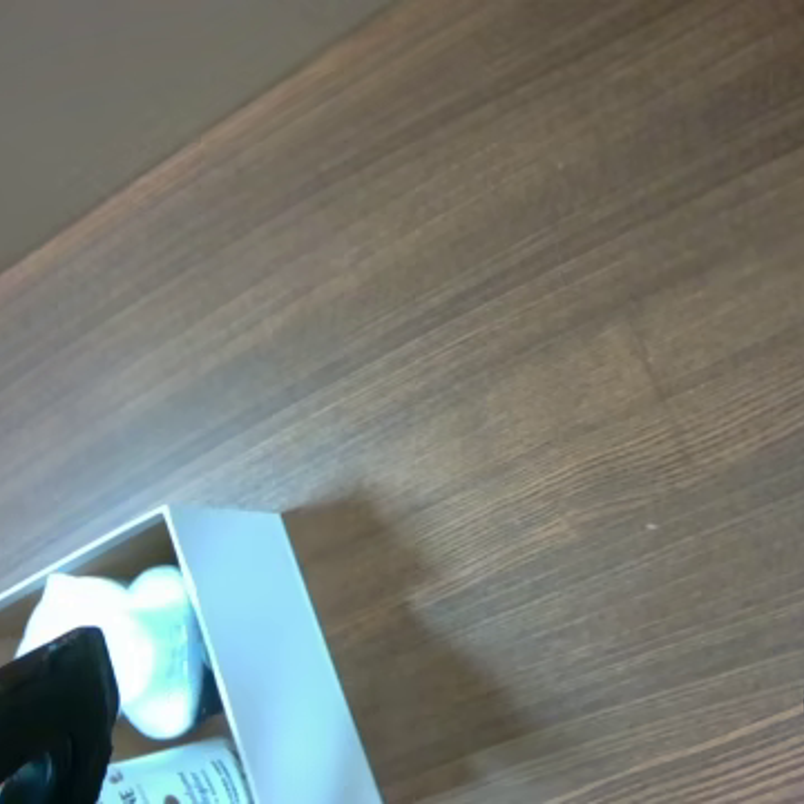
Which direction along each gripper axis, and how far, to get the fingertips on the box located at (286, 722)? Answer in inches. left by 3.9 inches, down by 9.0 inches, forward by 7.5 inches
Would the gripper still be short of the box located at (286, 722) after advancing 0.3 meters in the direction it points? no
